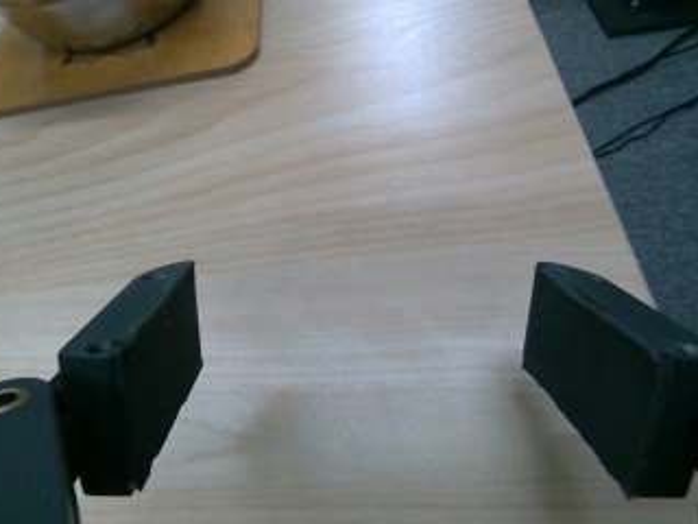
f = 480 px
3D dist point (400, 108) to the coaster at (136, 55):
123 millimeters
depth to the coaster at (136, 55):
204 millimeters
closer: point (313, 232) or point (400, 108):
Point (313, 232)
